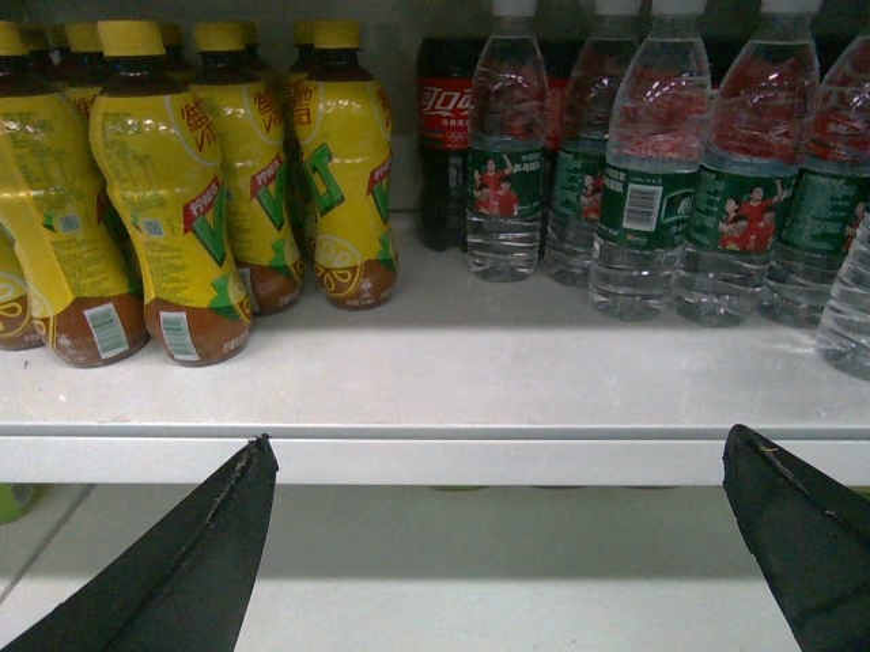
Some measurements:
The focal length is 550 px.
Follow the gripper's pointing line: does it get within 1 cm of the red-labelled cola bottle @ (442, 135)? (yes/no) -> No
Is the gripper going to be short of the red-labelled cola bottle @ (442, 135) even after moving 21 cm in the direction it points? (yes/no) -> Yes
